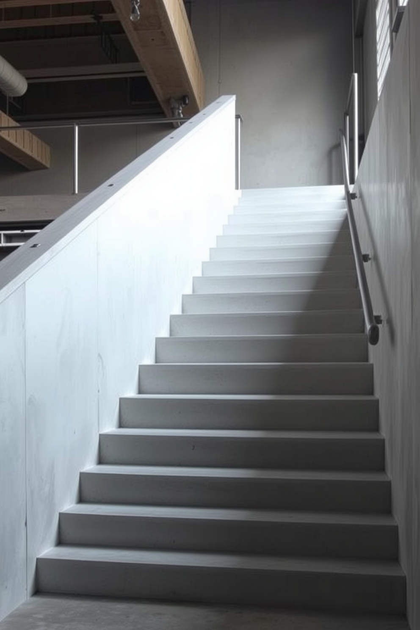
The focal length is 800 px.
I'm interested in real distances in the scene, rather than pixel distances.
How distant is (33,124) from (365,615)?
7.46 metres

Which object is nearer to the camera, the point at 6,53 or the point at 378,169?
the point at 378,169

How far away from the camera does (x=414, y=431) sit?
2582 mm

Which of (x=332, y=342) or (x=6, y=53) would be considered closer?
(x=332, y=342)

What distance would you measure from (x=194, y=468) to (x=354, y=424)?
2.68 ft

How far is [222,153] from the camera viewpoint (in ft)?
23.4

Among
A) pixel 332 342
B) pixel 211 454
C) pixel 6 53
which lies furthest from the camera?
pixel 6 53

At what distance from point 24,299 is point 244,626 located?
142cm

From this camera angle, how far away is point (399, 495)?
3.10 m

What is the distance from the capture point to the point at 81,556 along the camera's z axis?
3.21m

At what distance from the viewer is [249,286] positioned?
17.9 ft

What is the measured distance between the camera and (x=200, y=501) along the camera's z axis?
11.6 feet

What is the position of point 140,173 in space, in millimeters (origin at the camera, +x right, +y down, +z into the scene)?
(-385, -787, 4438)

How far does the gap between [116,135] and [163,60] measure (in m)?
3.01

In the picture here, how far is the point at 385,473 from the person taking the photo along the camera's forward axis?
3.56 metres

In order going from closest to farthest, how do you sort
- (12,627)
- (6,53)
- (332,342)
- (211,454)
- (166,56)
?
(12,627) → (211,454) → (332,342) → (166,56) → (6,53)

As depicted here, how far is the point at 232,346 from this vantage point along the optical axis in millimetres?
4562

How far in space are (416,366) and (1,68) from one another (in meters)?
8.19

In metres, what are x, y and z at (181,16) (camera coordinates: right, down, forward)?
(-0.31, -3.26, 8.72)

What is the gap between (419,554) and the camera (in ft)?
8.20

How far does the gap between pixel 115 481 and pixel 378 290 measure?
153cm

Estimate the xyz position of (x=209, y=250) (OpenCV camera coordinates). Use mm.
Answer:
(-5, -499, 6129)

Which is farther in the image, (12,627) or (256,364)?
(256,364)
